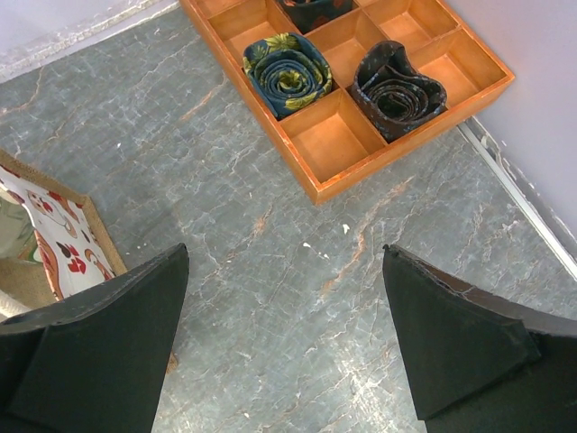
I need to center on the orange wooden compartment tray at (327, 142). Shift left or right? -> right
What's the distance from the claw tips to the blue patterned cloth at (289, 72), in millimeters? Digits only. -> 311
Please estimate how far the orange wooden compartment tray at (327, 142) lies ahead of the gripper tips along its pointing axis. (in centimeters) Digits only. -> 24.9
